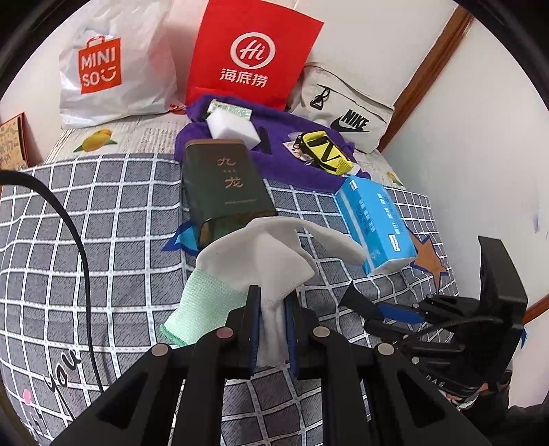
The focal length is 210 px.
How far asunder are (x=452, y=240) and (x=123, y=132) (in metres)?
0.947

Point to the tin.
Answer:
[223,185]

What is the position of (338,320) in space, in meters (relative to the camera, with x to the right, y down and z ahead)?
(0.082, 0.100, 0.235)

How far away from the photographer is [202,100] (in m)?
0.342

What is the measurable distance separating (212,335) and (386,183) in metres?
0.578

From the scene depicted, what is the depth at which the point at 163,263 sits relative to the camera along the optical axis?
197mm

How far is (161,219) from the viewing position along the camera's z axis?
0.723ft

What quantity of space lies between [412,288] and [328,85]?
479 millimetres

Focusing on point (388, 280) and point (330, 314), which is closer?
point (330, 314)

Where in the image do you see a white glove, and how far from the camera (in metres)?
[260, 254], 0.128 metres

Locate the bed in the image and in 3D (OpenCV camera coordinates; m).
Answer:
(103, 213), at (-0.201, -0.030, 0.193)

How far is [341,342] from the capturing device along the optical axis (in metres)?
0.067

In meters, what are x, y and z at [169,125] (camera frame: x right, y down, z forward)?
(-0.188, -0.211, 0.319)

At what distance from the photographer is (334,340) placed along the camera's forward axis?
69mm

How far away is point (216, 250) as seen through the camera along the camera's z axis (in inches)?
4.80

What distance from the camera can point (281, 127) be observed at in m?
0.428

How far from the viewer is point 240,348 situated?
0.229 feet

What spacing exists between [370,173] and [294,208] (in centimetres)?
31.7

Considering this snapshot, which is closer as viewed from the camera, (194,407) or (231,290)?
(194,407)
